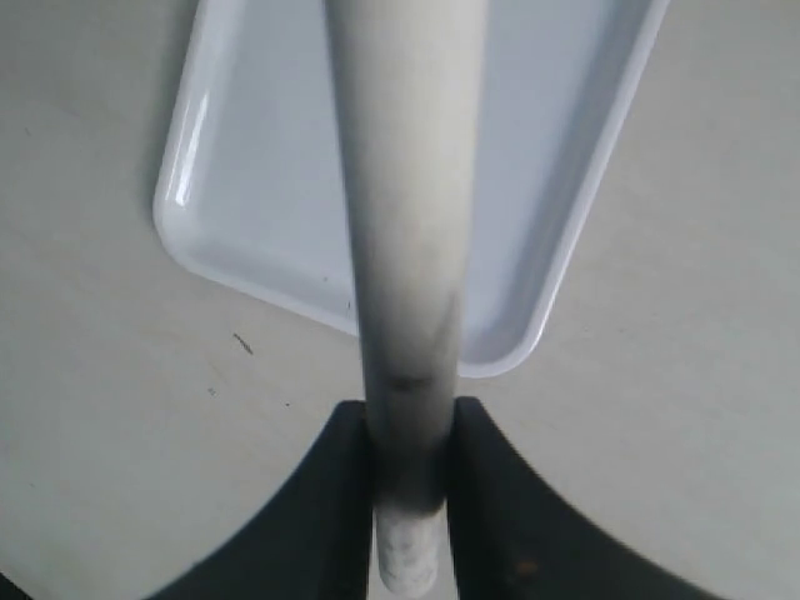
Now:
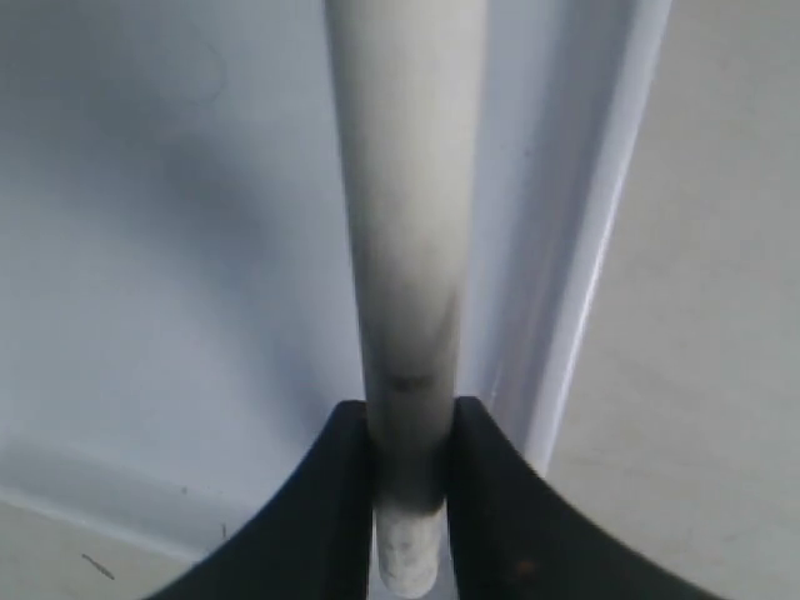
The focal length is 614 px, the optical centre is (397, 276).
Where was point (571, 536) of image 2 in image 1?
on the gripper
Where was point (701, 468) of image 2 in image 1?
[666, 274]
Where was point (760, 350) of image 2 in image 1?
[706, 197]
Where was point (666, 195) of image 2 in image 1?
[660, 101]
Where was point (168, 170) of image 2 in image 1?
hidden
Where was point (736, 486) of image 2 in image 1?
[687, 288]
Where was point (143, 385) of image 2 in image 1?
[316, 205]
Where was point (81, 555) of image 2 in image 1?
[236, 333]
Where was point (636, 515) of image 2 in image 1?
[623, 307]
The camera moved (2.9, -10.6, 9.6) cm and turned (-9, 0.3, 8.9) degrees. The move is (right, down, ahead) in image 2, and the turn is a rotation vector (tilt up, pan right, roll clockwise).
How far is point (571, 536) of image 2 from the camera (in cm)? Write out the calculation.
Match in image 1: it moves with the camera, so can't triangulate
Estimated depth ≈ 7.2 cm
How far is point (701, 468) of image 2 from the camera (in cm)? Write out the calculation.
Match in image 1: (666, 274)
Lens distortion: small
Without the rotation = (666, 274) rotated by (9, -0.3, -8.9) degrees = (656, 135)
Parallax in y = 135 - 468 = -333 px
Pixels from centre = 135 - 276 = -141 px
Depth = (focal length · move down - pixels from centre · move ahead) / parallax = (614 · (-10.6) - (-141) · 9.6) / (-333) = (-6508.4 - (-1353.6)) / (-333) = -5154.8 / (-333) = 15.5 cm
